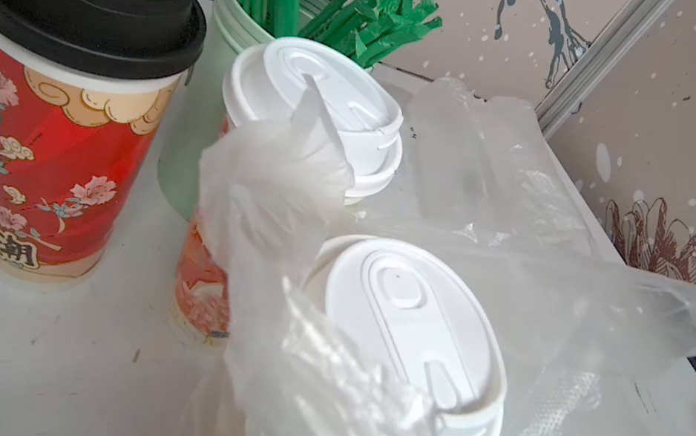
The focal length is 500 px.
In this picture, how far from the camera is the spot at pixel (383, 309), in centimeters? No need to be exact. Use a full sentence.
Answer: The spot at pixel (383, 309) is at a depth of 16 cm.
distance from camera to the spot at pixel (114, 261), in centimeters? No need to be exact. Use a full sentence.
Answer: The z-distance from the camera to the spot at pixel (114, 261) is 34 cm.
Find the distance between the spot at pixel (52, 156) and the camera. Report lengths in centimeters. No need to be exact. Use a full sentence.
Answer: The z-distance from the camera to the spot at pixel (52, 156) is 23 cm.
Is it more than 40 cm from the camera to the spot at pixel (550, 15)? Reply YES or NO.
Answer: YES
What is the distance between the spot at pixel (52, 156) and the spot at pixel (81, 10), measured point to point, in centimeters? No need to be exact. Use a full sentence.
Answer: The vector from the spot at pixel (52, 156) to the spot at pixel (81, 10) has a length of 7 cm.
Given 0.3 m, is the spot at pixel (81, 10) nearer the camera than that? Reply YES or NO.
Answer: YES
